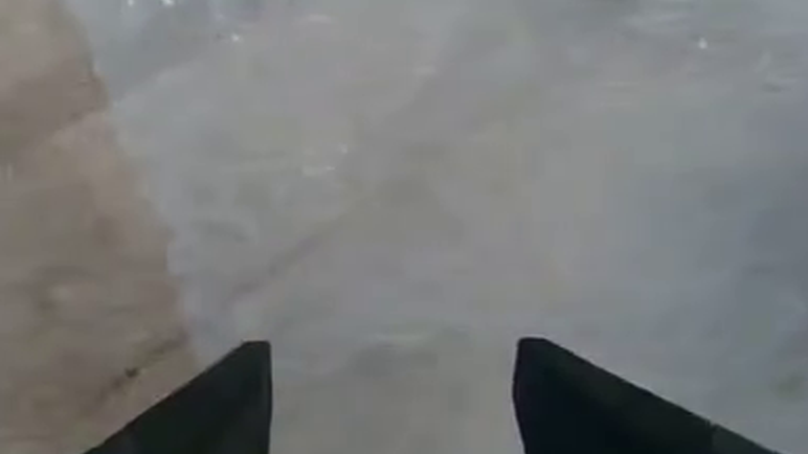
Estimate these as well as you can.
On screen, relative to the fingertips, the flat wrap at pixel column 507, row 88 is higher.
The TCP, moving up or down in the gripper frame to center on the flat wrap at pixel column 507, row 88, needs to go 4 cm up.
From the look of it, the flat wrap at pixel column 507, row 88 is 16 cm from the camera.
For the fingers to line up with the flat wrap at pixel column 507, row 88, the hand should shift 3 cm right.
